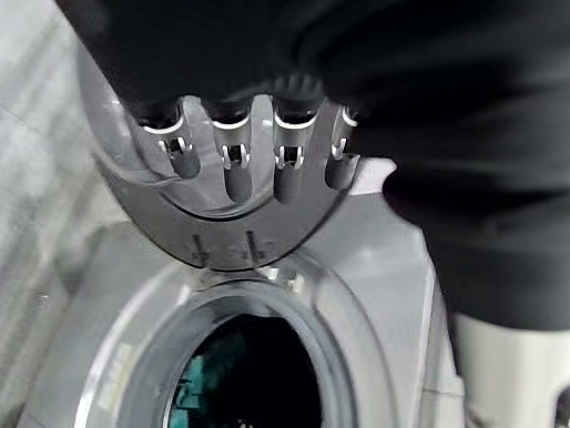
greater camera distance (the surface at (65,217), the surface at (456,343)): surface at (65,217)
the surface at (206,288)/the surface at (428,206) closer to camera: surface at (428,206)
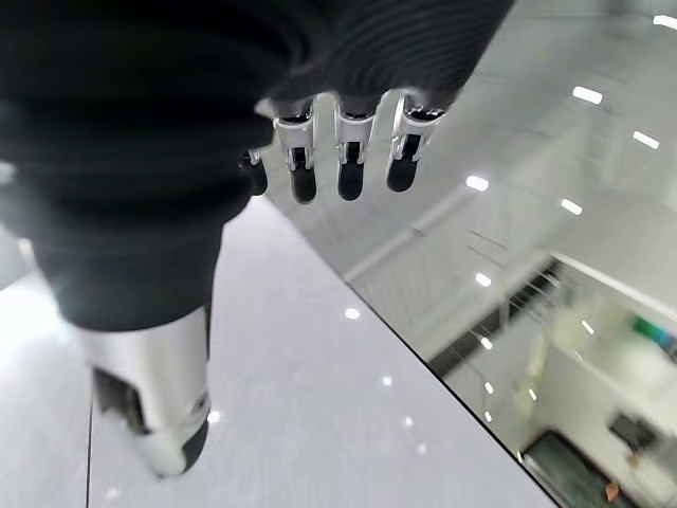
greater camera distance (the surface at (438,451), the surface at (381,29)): surface at (438,451)
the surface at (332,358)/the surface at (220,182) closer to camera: surface at (220,182)
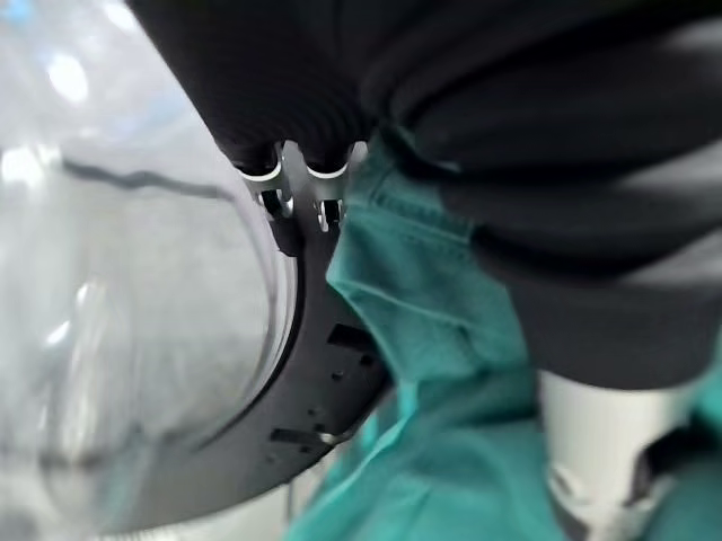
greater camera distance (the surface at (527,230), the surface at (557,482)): surface at (557,482)
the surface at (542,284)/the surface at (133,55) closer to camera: surface at (542,284)
